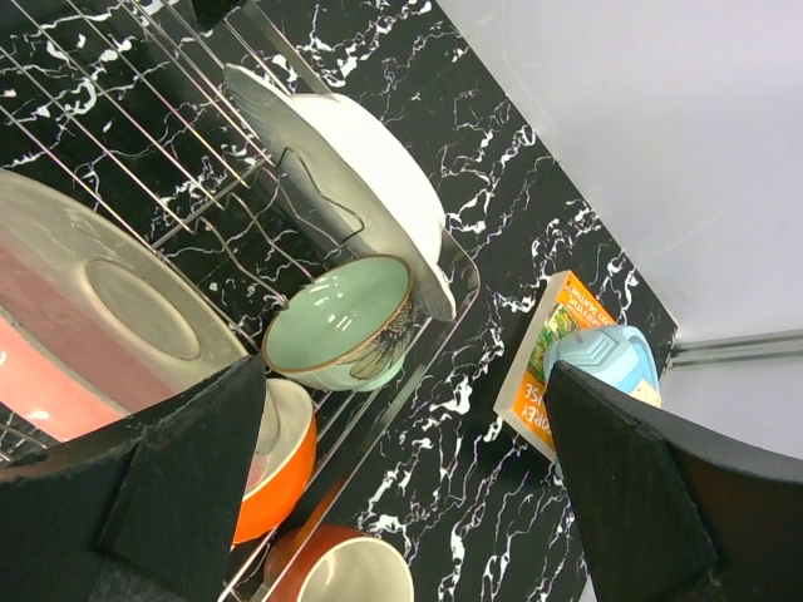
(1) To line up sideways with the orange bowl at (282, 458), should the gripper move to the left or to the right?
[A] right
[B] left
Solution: B
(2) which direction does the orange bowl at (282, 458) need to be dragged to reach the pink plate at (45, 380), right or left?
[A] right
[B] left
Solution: B
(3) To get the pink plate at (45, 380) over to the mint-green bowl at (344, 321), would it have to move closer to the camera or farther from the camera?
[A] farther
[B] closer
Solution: A
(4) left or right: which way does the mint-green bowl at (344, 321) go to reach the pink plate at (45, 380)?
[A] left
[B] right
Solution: A
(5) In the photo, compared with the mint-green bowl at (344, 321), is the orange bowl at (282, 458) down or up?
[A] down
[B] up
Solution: A
